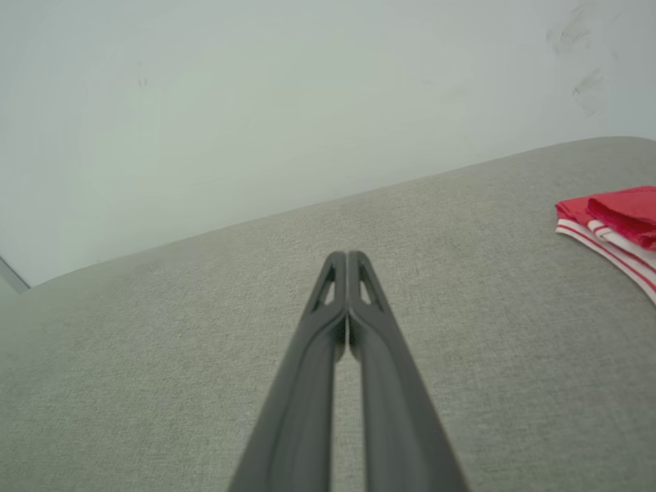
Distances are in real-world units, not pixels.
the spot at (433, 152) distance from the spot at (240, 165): 15.1 inches
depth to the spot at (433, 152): 24.6 inches
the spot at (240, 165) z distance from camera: 27.1 inches
